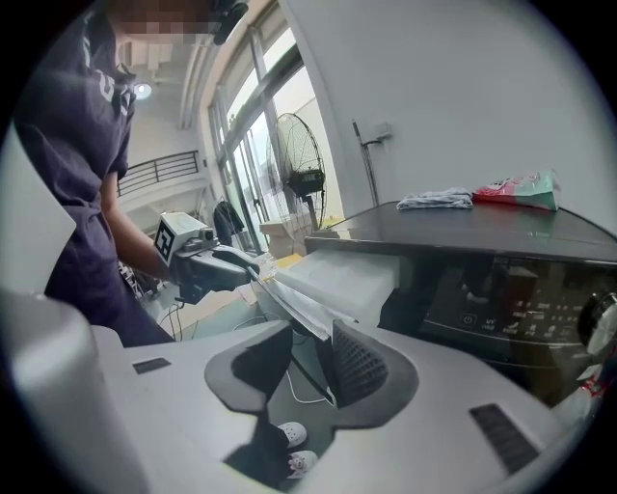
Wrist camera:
Question: Estimate how far from the lens pixel column 216, row 320 is. In feet, please. A rough figure will do. Digits only.
Answer: 5

Question: Which one is more distant from the lens: pixel column 298, row 144 or pixel column 200, row 202?
Answer: pixel column 200, row 202

Question: Compute the depth of pixel column 313, row 133 in camera coordinates. In feet, please. A rough figure will do. Digits only.
Answer: 4

